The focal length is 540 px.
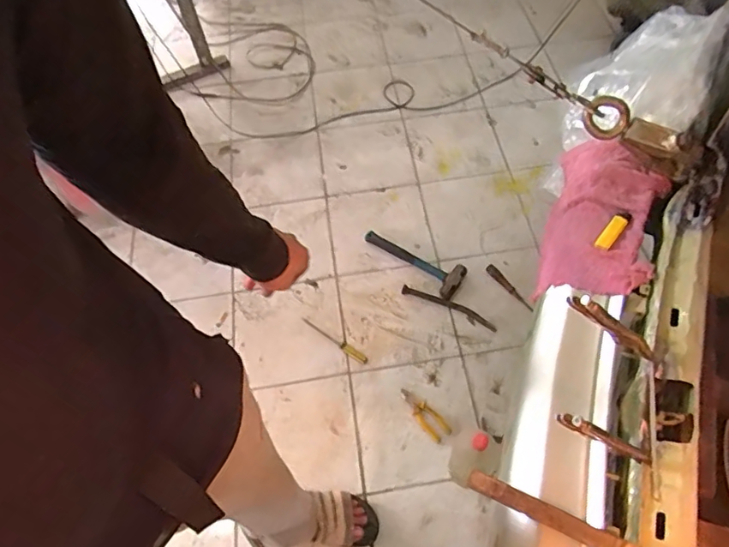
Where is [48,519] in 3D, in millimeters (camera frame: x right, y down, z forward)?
(-205, 160, 359)

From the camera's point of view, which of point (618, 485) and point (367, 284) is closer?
point (618, 485)

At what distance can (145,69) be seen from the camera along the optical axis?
0.359 metres

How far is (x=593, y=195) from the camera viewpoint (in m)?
0.917

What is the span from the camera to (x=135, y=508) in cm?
43.9

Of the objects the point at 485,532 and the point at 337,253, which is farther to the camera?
the point at 337,253

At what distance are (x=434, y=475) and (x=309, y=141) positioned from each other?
49.24 inches

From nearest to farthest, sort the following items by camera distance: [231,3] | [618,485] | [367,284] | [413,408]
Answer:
[618,485] < [413,408] < [367,284] < [231,3]

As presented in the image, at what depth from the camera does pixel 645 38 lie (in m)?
1.026

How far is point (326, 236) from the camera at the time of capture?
1677mm

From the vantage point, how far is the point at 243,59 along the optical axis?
221.3 centimetres

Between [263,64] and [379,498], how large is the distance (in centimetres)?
173.1

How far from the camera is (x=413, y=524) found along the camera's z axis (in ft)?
4.130

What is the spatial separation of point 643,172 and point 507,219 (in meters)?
0.837

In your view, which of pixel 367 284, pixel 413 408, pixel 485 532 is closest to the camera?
pixel 485 532

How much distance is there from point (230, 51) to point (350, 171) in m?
0.951

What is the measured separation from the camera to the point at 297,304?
61.64 inches

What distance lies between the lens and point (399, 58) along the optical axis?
2105 mm

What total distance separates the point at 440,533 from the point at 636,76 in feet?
3.438

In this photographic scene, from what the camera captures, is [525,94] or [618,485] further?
[525,94]

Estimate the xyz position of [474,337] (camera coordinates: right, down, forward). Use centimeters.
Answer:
(31.1, 18.0, 150.2)

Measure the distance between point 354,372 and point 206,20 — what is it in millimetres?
1739

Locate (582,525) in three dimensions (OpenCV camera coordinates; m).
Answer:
(0.250, 0.289, 0.604)
